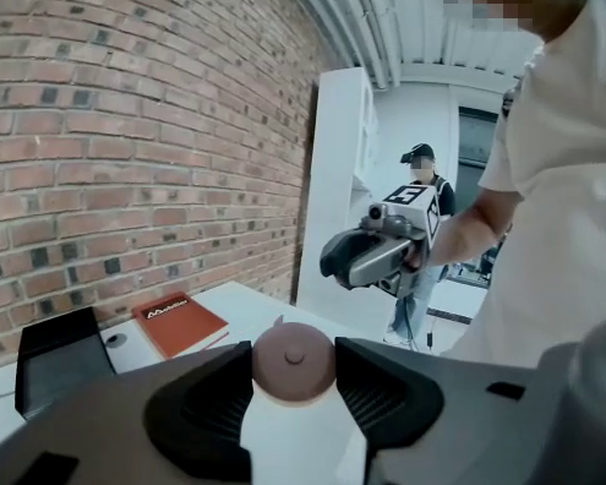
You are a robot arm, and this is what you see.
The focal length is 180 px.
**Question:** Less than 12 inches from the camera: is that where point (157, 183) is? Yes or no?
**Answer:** no

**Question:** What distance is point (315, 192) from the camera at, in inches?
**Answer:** 42.0 inches.

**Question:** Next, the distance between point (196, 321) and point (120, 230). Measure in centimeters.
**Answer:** Roughly 31.2 centimeters in a straight line.

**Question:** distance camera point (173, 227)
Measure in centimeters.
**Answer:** Somewhere near 48.8 centimeters.

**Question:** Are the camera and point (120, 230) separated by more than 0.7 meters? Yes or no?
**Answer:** no

